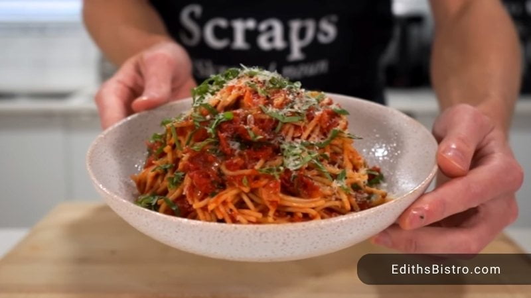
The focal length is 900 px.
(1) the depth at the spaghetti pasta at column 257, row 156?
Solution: 570 mm.
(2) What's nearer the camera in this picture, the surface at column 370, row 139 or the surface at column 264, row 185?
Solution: The surface at column 264, row 185.
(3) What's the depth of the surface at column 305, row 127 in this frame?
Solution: 592 mm.
